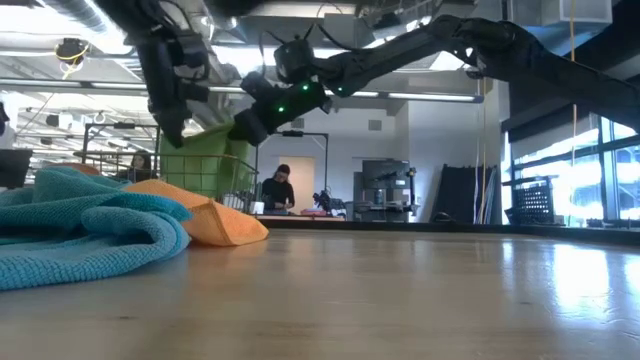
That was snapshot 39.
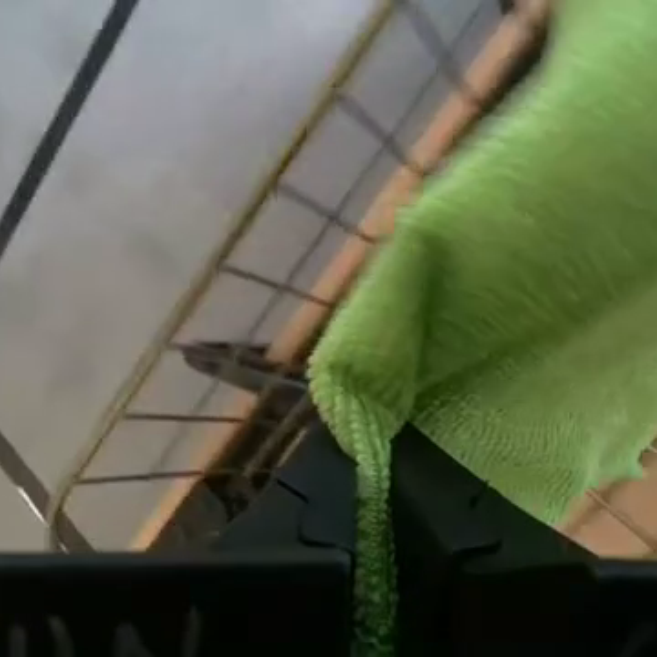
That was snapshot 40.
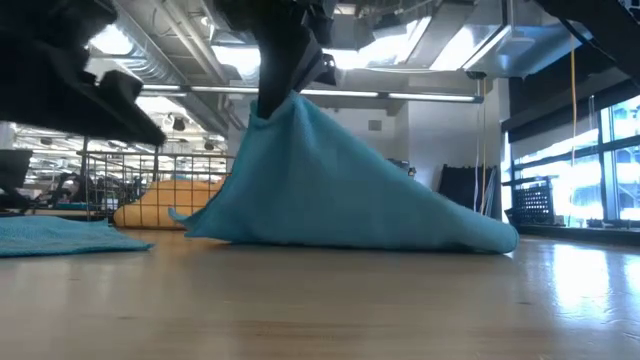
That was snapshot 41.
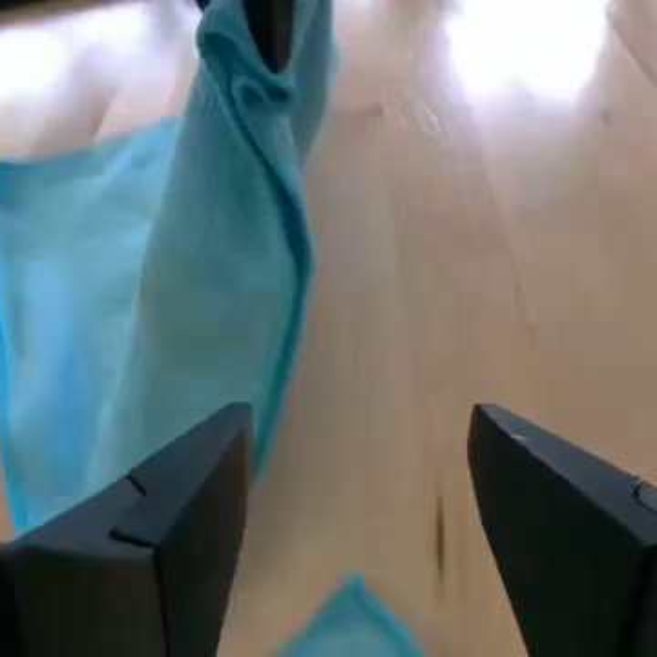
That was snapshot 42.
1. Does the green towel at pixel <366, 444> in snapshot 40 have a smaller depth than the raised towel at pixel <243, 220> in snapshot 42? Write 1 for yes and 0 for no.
1
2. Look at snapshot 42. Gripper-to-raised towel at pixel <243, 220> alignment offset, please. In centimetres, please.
Left: 3.0cm and up: 2.9cm
